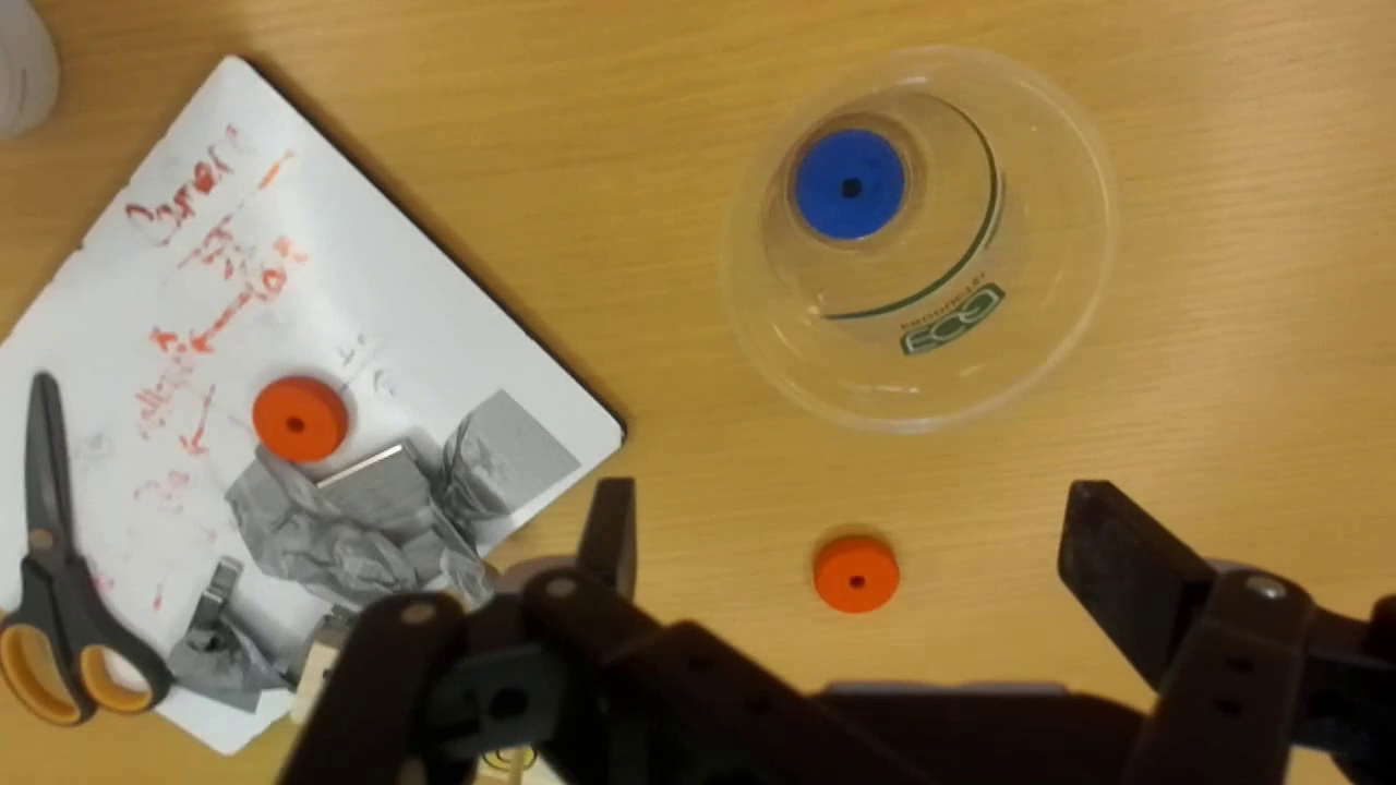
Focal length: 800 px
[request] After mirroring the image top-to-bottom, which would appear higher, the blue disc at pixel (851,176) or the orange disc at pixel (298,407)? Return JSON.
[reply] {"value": "the orange disc"}
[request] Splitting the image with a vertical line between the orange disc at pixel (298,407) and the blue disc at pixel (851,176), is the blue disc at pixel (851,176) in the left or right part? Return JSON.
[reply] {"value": "right"}
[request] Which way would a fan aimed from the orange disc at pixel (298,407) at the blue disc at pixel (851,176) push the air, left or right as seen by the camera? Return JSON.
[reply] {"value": "right"}
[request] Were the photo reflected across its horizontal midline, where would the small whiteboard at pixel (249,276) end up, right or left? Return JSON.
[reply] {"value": "left"}
